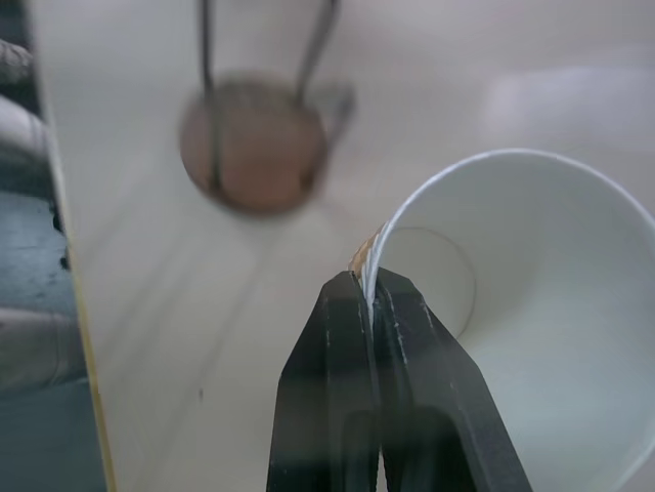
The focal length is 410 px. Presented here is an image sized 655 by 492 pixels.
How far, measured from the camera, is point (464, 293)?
0.508ft

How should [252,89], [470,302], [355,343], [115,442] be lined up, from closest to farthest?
[355,343] < [470,302] < [115,442] < [252,89]

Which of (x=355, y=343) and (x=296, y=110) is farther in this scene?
(x=296, y=110)

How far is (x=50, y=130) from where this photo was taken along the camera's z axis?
0.899ft

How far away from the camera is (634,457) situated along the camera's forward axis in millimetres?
80

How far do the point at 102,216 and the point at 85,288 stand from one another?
0.05 m

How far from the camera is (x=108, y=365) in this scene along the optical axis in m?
0.25

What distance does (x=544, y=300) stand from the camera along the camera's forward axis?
0.12 m

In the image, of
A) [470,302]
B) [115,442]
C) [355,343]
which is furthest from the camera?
[115,442]

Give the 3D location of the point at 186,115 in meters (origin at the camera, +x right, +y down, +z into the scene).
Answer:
(-0.100, -0.096, 0.296)

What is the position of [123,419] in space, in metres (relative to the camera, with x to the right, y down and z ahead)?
(-0.124, 0.109, 0.250)

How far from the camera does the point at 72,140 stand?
0.28 metres

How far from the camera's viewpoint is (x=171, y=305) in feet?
0.89

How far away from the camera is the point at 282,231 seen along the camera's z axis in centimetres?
30.1

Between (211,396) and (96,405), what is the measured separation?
69 millimetres

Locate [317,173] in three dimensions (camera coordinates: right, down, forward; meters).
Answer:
(-0.003, -0.056, 0.317)

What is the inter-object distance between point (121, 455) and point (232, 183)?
191 millimetres

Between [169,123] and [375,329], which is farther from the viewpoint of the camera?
[169,123]

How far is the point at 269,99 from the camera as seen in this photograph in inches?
12.45

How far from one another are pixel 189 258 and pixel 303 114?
14.4 centimetres

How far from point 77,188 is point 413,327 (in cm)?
27.6

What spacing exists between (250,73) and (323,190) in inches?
4.27
